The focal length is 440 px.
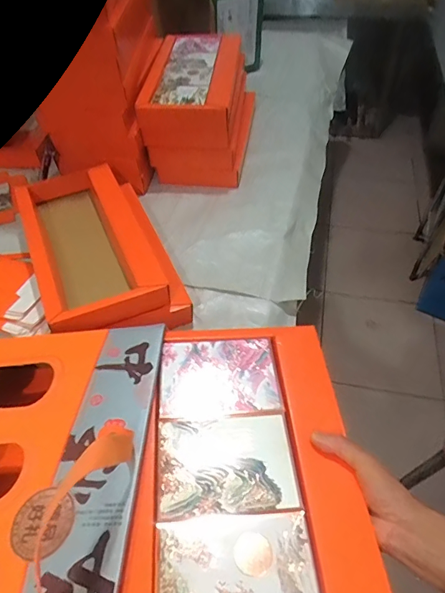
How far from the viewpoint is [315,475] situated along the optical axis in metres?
0.404

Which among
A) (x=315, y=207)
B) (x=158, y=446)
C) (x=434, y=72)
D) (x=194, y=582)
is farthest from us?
(x=434, y=72)

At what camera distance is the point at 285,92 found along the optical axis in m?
1.451

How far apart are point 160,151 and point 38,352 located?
2.254 feet

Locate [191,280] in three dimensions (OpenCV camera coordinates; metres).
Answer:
(-0.069, -0.035, 0.958)

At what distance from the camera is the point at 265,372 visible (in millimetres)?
481

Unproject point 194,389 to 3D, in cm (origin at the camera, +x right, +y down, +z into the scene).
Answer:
(-3.0, 9.8, 46.1)

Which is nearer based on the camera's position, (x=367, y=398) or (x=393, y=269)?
(x=367, y=398)

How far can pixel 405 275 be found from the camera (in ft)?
5.929

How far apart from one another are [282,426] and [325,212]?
1.699 metres

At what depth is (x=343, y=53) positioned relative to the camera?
1.644 meters

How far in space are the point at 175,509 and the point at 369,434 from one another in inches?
51.28

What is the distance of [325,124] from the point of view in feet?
4.422

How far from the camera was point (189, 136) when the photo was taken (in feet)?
3.266

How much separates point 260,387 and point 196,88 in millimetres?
795

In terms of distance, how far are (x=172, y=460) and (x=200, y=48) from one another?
107.2 cm

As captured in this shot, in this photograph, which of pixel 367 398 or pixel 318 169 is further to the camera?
pixel 367 398

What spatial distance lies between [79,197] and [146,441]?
73.1 centimetres

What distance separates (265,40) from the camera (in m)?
1.436

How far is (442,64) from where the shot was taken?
5.077ft

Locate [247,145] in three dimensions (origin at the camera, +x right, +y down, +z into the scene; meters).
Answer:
(0.065, -0.399, 1.156)

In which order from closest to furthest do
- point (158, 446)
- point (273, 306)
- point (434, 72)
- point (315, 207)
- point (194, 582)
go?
point (194, 582) < point (158, 446) < point (273, 306) < point (315, 207) < point (434, 72)
